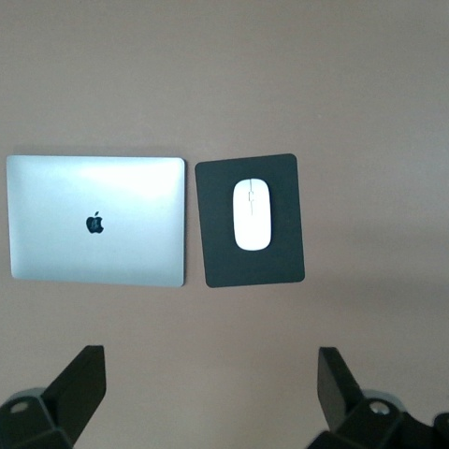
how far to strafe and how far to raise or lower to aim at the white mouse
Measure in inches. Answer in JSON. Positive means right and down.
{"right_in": 1.4, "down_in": -3.3}

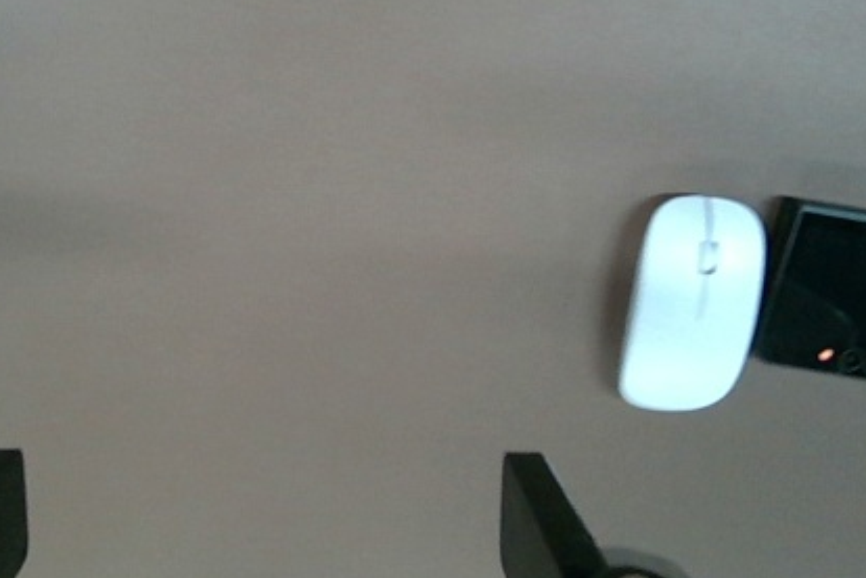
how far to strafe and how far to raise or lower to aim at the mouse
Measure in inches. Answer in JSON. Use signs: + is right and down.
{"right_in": 7.6, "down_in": -0.7}

